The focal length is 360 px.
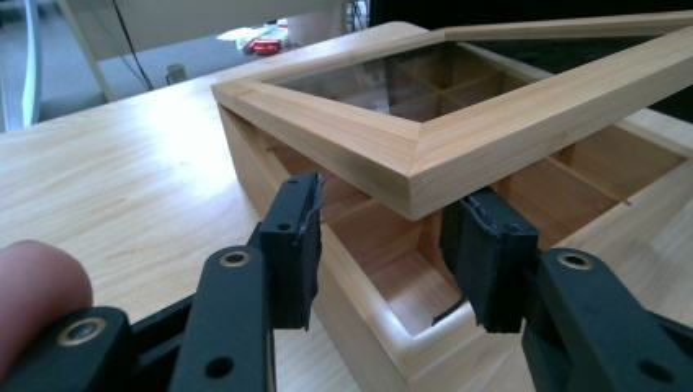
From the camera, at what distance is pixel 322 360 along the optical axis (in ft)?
0.65

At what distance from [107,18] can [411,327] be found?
1.53 meters

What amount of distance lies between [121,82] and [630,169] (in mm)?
2042

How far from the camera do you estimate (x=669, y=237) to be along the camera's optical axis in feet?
0.85

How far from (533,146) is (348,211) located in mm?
111

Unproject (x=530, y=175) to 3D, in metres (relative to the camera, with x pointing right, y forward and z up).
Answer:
(0.118, 0.228, 0.013)

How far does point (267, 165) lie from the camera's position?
205 millimetres

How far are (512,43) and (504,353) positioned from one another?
9.35 inches

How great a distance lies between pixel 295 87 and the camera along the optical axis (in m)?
0.27

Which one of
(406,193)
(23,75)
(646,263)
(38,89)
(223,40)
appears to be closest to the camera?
(406,193)

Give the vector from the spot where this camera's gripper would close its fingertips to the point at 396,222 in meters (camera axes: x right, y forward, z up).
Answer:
(0.021, 0.104, -0.009)

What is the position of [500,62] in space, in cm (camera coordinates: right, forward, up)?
(12.8, 29.3, 11.1)

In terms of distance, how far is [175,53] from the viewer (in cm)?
214.6

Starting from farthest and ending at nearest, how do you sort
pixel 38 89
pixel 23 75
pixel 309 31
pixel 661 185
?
pixel 309 31, pixel 23 75, pixel 38 89, pixel 661 185

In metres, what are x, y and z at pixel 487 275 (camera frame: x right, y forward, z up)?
(0.031, 0.078, -0.017)

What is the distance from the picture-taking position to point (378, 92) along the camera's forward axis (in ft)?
1.00

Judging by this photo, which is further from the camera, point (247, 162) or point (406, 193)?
point (247, 162)

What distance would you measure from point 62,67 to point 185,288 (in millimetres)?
2417

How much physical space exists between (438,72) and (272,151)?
0.20m

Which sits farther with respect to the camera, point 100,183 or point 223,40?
point 223,40

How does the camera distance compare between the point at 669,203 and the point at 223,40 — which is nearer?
the point at 669,203

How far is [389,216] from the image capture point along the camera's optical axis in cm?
21.2

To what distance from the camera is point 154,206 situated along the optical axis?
28.6cm

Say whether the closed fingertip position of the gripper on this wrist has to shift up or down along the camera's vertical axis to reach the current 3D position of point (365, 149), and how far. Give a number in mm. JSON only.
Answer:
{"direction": "up", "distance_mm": 20}

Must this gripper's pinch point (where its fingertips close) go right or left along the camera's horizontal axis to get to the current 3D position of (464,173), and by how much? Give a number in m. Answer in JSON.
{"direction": "right", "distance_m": 0.020}

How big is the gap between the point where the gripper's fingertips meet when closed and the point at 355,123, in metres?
0.04

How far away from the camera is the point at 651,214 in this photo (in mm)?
185
